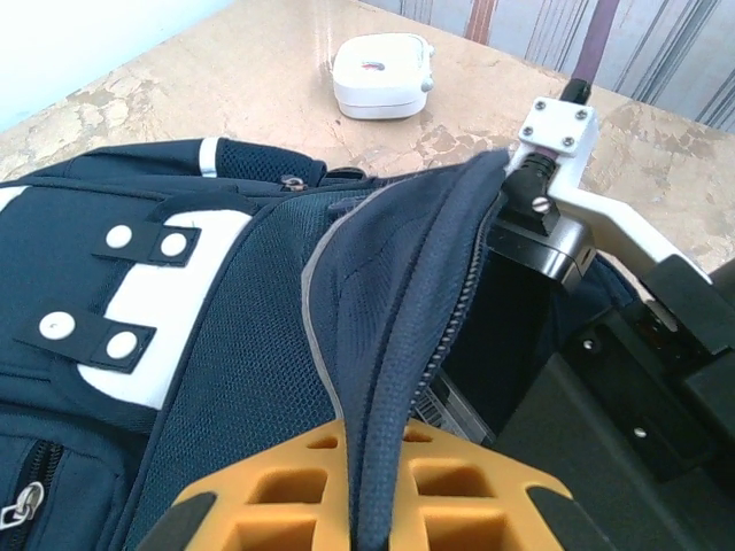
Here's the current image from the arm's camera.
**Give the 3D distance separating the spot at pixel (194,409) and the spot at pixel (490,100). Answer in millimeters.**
421 millimeters

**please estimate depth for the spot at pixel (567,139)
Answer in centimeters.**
Around 14.7 centimeters.

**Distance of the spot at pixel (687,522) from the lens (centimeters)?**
Looks like 10.5 centimeters.

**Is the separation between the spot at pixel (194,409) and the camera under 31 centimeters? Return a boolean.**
True

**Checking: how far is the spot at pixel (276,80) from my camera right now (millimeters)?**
Close to 475 millimeters.

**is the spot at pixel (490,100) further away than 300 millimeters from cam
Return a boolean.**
True

